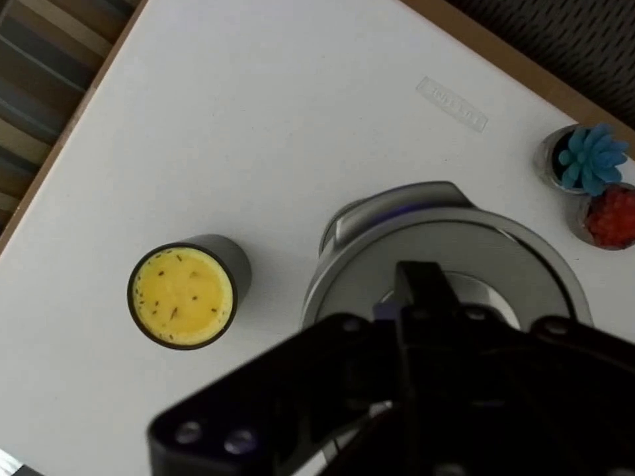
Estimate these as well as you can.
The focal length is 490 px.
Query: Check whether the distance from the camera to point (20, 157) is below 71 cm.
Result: Yes.
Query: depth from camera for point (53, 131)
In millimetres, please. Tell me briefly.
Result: In camera coordinates, point (53, 131) has a depth of 546 mm.
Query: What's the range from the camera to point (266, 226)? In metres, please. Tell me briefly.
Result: Point (266, 226) lies at roughly 0.494 m from the camera.
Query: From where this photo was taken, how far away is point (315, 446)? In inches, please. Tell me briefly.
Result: The depth of point (315, 446) is 4.4 in.
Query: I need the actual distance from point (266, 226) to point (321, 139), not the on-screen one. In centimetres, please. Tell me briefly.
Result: Point (266, 226) and point (321, 139) sit about 10.3 cm from each other.
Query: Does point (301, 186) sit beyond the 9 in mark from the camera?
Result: Yes.
